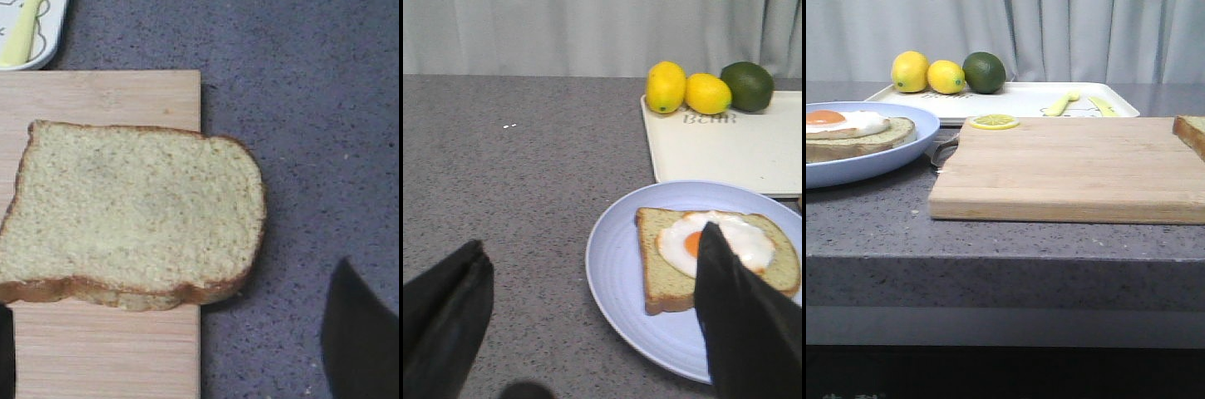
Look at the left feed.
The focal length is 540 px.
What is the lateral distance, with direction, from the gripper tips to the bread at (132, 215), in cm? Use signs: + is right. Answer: -1.5
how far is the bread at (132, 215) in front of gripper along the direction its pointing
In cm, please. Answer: 16.6
